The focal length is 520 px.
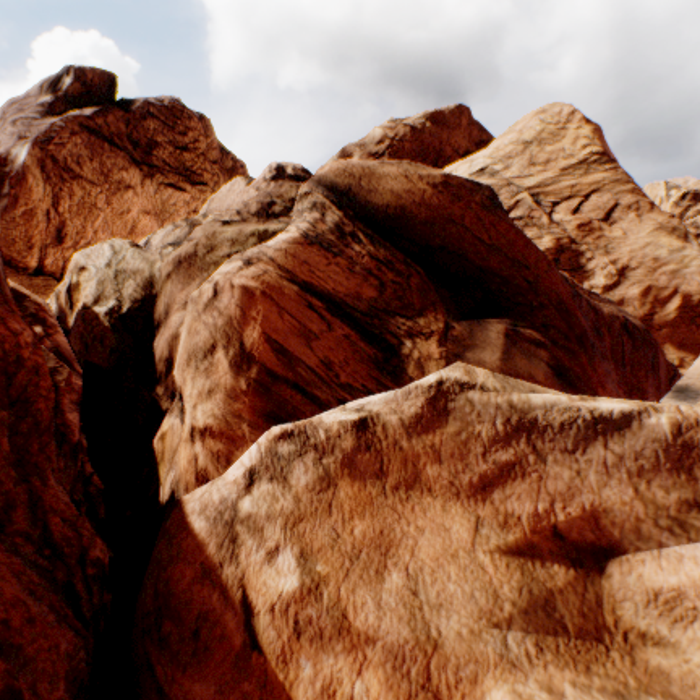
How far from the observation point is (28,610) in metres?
3.88

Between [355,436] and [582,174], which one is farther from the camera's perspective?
[582,174]

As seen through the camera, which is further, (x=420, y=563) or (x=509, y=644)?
(x=420, y=563)

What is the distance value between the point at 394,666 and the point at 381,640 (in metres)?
0.21

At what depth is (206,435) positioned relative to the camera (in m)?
7.53

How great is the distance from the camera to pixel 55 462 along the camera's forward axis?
252 inches

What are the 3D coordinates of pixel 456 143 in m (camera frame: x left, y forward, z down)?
(-11.92, 65.60, -23.84)

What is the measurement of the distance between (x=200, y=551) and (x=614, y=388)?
9.51 meters

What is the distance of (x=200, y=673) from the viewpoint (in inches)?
166

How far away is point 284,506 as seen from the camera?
498 cm

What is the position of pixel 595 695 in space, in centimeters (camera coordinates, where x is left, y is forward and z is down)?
(-180, 383, 256)

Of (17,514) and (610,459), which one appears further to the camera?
(17,514)

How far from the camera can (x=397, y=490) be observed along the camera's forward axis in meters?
5.06

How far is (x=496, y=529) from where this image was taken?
4696 millimetres

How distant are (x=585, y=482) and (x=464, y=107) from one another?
70.0 meters

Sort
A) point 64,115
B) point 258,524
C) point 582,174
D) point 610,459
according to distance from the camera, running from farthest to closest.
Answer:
1. point 582,174
2. point 64,115
3. point 258,524
4. point 610,459

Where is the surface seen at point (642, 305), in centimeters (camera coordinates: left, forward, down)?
(-1750, 3439, -248)

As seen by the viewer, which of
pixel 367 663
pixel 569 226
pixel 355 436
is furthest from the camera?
pixel 569 226

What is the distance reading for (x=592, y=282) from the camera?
117 feet

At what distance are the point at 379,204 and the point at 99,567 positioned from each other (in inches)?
350

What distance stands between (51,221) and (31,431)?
27422 mm

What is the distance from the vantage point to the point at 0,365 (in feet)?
17.0

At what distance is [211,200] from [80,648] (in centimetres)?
1613
